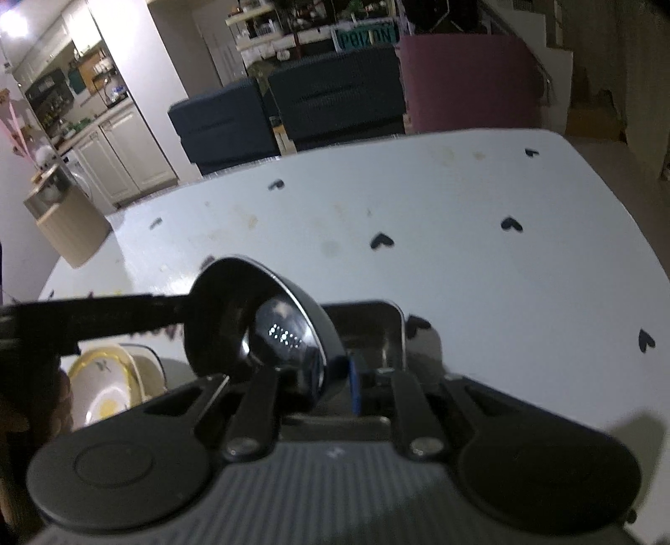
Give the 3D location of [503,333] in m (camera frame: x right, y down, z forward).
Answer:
(0.148, 0.044, 0.247)

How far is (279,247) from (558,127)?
2443 mm

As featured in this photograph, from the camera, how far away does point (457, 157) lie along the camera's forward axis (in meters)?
0.420

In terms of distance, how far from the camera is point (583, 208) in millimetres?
306

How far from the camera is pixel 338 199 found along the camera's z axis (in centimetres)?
41.3

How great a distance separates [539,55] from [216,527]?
2.365 metres

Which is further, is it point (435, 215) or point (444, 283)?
point (435, 215)

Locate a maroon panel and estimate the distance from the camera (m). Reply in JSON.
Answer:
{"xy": [465, 79], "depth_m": 1.335}

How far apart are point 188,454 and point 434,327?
0.248 m

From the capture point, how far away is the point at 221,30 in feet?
5.384

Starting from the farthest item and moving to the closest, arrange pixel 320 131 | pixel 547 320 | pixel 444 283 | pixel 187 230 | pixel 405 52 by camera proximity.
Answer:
pixel 405 52, pixel 320 131, pixel 187 230, pixel 444 283, pixel 547 320

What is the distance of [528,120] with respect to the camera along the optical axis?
1542mm

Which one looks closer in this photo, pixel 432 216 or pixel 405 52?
pixel 432 216

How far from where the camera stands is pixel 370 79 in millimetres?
758

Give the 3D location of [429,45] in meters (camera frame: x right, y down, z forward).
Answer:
(0.480, -1.249, 1.221)

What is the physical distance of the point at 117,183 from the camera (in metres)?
2.278

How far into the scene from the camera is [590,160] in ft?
4.881

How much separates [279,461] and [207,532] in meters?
0.021
